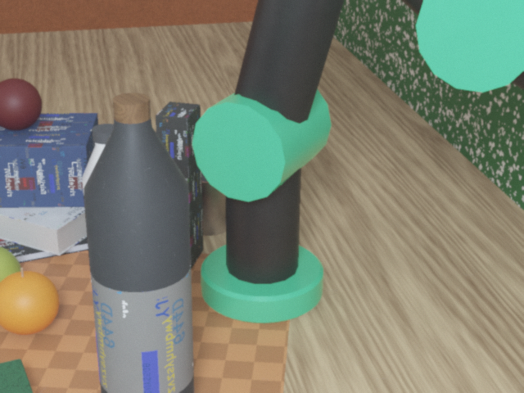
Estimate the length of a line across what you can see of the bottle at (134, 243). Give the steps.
Real span ≈ 8.5 cm
Edge pixels: (88, 245), (189, 241)
Span in the image = √((189 - 88)² + (245 - 241)²) = 101 px
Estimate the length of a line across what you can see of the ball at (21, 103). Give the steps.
Real span ≈ 6.3 cm
Edge pixels: (21, 79), (21, 129)
Span in the image = 129 - 79 = 50 px
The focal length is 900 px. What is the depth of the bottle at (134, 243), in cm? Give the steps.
Depth = focal length · real span / span in the image = 900 · 8.5 / 101 = 75.7 cm
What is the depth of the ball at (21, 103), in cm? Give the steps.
Depth = focal length · real span / span in the image = 900 · 6.3 / 50 = 113.4 cm
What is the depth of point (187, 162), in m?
1.04
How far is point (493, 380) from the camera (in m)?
0.90
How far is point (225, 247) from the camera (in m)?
1.07
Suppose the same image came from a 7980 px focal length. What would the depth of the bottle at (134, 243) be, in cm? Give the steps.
Depth = focal length · real span / span in the image = 7980 · 8.5 / 101 = 671.6 cm
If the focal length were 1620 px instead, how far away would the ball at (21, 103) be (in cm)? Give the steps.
Depth = focal length · real span / span in the image = 1620 · 6.3 / 50 = 204.1 cm
